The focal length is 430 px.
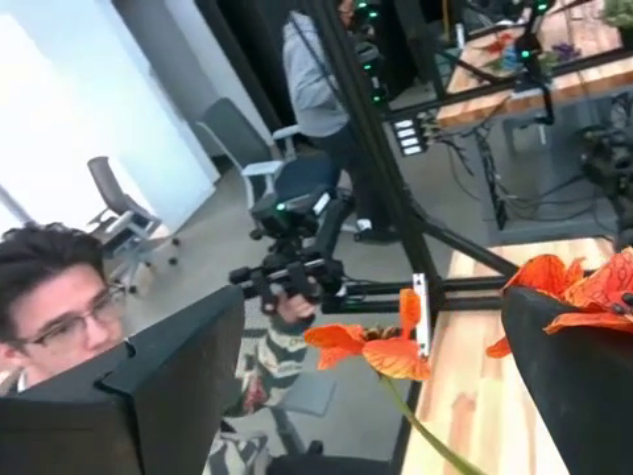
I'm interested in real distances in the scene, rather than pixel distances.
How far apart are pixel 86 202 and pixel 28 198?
1.403 feet

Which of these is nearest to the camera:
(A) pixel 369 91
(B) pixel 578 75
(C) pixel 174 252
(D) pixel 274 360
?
(A) pixel 369 91

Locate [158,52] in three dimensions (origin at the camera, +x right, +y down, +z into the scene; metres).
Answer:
(-1.624, -1.922, 4.508)

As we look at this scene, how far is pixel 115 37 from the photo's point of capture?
13.704 ft

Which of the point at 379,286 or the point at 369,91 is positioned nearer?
the point at 369,91

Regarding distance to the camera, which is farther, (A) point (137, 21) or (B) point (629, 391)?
(A) point (137, 21)

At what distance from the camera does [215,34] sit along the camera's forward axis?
396.0cm

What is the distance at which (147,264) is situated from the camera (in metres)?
3.983

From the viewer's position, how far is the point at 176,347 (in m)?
0.073

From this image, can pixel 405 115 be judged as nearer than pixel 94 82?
Yes

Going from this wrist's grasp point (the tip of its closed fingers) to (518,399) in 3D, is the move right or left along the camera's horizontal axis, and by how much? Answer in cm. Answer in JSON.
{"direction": "right", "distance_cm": 29.5}

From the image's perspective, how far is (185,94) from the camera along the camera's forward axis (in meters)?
4.714

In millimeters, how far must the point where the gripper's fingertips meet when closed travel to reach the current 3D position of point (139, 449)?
64

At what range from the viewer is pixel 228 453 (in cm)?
84.3

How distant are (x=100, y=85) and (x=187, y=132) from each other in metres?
0.931

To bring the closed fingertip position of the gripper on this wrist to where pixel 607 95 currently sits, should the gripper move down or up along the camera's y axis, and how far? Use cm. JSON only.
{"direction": "up", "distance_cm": 49.5}

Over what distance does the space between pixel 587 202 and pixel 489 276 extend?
4.302 ft

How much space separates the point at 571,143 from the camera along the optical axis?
2.193 m

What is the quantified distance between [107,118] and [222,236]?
1581mm

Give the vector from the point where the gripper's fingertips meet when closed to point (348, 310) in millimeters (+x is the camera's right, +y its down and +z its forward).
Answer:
(57, 147, 860)

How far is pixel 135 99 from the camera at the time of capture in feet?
14.051

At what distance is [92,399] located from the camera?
0.191ft

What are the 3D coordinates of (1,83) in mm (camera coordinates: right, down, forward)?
(-2435, -1194, 3449)

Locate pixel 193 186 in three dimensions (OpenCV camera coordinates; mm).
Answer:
(-1312, -547, 4681)

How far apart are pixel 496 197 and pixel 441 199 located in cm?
80.8

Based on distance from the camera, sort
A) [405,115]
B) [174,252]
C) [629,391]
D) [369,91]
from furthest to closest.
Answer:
[174,252]
[405,115]
[369,91]
[629,391]

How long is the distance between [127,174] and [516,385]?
4.131 meters
